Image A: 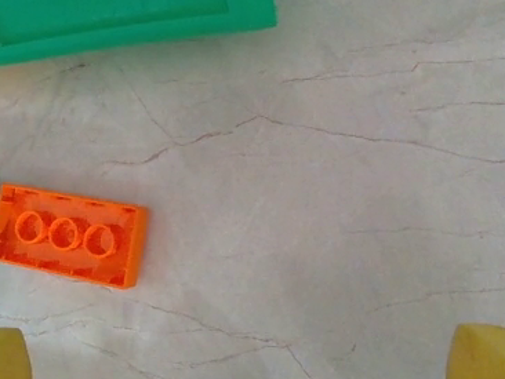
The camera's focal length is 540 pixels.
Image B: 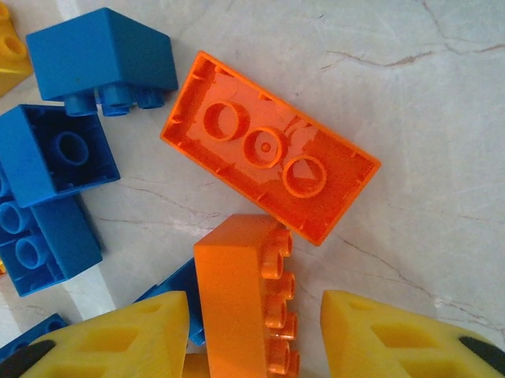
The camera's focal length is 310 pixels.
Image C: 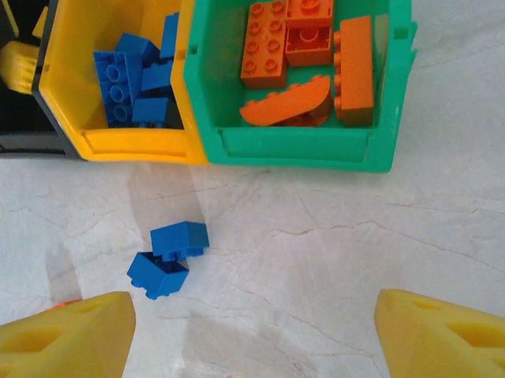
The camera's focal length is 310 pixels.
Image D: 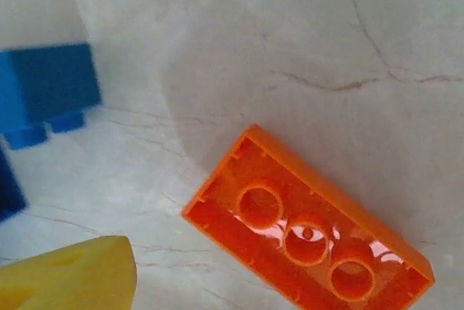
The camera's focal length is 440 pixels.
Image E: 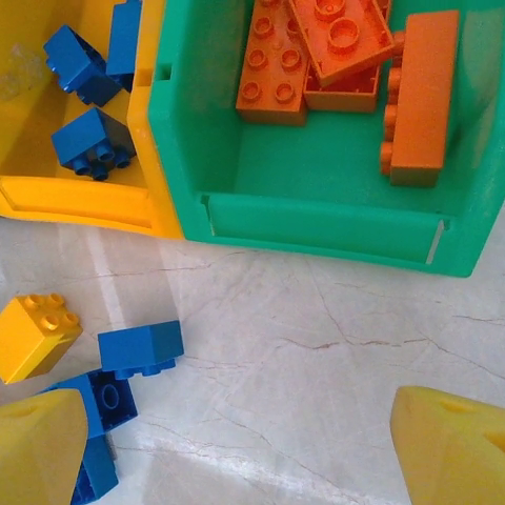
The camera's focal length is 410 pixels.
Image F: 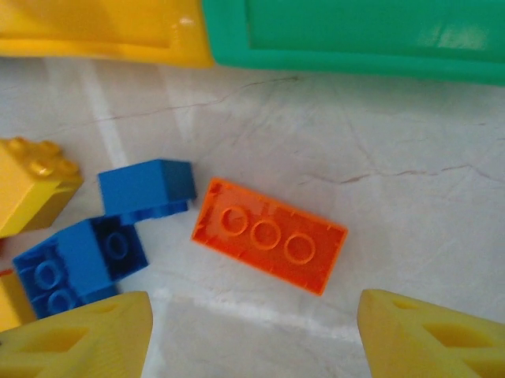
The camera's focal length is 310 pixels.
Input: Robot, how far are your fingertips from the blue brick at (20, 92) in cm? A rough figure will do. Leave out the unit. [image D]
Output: 8
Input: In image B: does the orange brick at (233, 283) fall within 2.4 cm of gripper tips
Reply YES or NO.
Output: YES
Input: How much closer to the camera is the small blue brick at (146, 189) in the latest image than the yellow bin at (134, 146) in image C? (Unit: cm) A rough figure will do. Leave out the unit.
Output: 11
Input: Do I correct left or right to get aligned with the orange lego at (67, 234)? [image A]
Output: left
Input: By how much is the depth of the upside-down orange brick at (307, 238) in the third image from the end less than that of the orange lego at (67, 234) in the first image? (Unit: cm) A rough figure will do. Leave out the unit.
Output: 10
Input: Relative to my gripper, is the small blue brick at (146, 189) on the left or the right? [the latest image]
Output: left
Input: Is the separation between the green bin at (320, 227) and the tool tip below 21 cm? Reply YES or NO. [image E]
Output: YES
